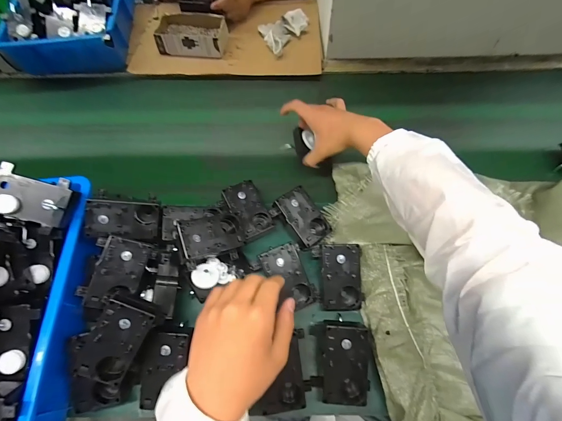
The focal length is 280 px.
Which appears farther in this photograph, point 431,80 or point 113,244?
point 431,80

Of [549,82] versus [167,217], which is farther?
[549,82]

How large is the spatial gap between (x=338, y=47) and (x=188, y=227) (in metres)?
1.055

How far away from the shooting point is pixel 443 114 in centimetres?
90.2

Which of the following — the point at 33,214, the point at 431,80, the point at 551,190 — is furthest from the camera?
the point at 431,80

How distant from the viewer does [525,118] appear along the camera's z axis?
906mm

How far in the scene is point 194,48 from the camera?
0.755 m

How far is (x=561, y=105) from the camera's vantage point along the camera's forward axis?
861 mm

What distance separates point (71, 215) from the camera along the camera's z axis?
0.420 meters

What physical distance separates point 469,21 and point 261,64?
60.9 cm

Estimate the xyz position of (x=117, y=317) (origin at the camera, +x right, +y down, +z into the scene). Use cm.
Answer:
(-20.4, 13.4, 34.6)

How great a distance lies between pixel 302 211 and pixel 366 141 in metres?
0.154

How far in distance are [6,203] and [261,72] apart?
61.7 cm

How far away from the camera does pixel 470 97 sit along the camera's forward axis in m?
0.862

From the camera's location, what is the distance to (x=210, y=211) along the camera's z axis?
49.6 cm

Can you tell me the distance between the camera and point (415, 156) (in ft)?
1.093

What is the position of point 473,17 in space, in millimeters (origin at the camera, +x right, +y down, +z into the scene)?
(541, -542, 777)

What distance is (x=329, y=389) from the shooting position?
0.370 m

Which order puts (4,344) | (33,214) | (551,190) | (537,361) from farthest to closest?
(551,190) > (33,214) > (4,344) > (537,361)

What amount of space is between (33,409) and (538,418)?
49.8cm

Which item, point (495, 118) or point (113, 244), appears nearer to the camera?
point (113, 244)

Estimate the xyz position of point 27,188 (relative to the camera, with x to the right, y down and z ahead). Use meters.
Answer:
(-0.362, -0.032, 0.396)

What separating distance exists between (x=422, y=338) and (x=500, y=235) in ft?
0.691
